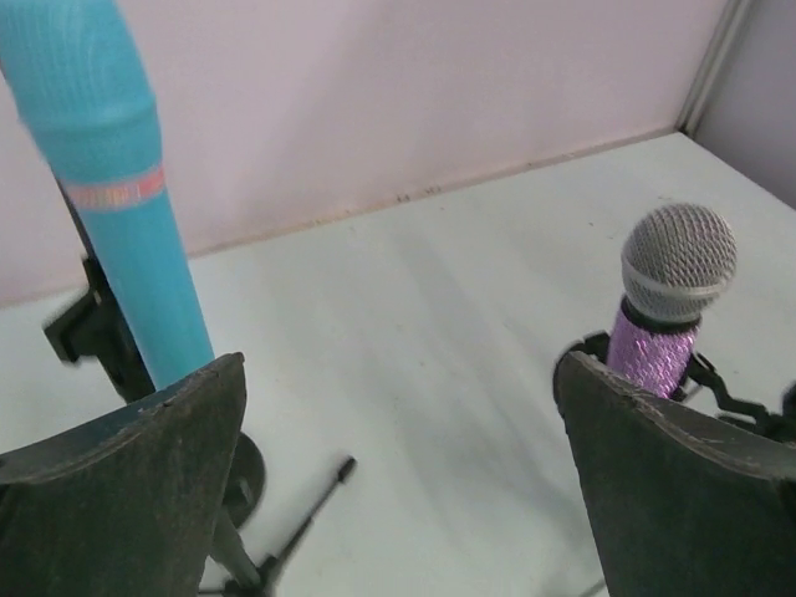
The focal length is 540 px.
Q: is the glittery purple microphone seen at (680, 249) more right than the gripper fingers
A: yes
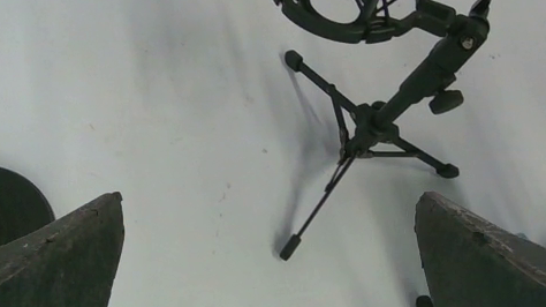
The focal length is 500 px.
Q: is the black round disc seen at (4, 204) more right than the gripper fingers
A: no
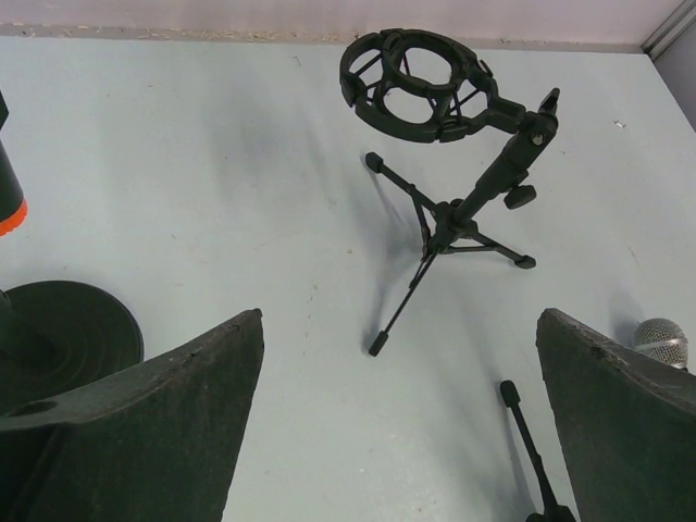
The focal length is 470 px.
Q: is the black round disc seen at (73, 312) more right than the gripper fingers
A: no
